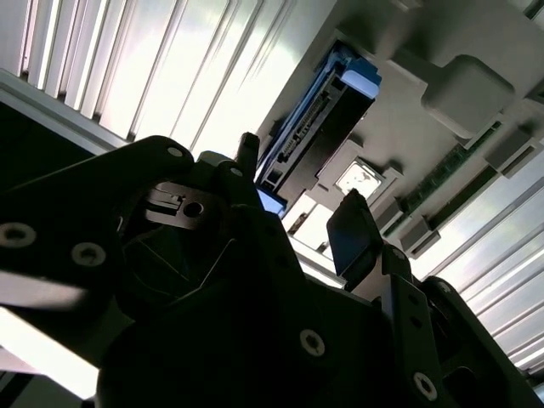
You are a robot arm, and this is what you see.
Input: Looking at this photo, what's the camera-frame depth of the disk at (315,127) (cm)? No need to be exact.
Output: 16 centimetres
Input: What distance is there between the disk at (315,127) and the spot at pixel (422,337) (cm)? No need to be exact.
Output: 11 centimetres
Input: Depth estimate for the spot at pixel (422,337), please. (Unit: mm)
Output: 81 millimetres
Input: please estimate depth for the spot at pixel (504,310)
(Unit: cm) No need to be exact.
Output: 39 centimetres
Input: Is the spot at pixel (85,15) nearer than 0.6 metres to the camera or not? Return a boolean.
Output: true
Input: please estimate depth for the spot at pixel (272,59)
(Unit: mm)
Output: 296 millimetres
